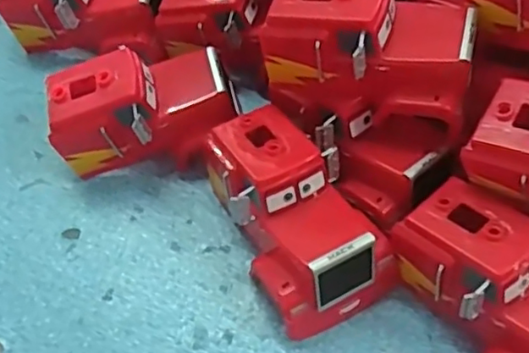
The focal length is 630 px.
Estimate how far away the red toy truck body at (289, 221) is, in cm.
36.4
